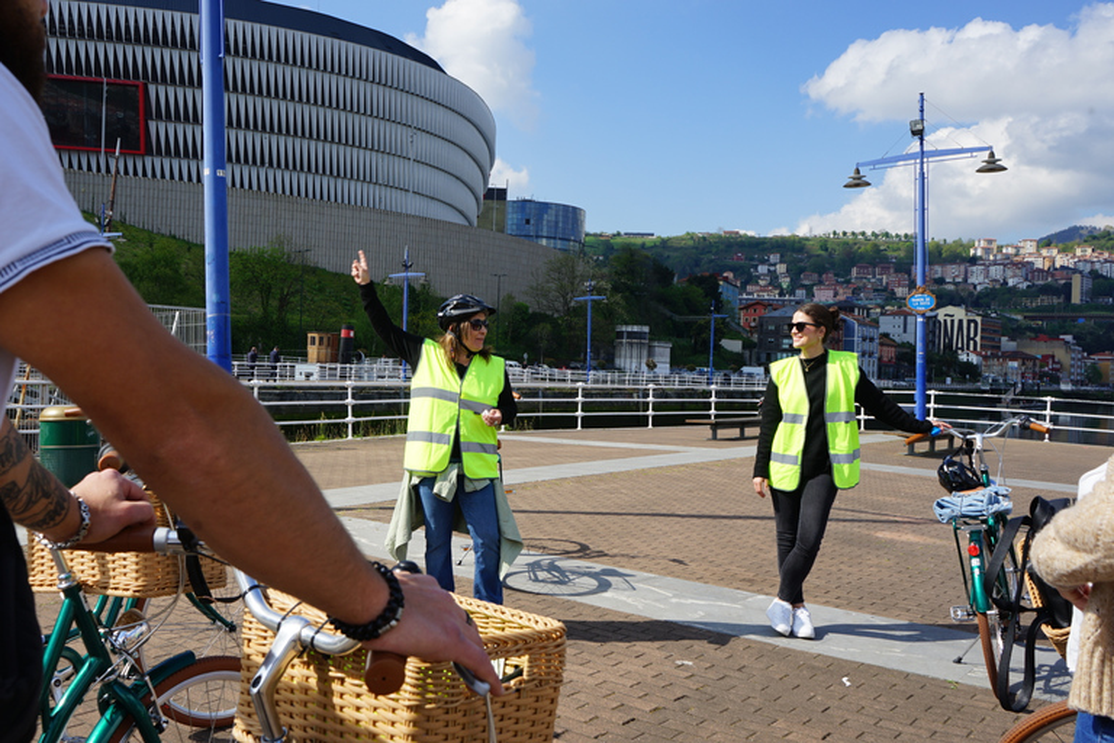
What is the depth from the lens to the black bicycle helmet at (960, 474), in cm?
491.4
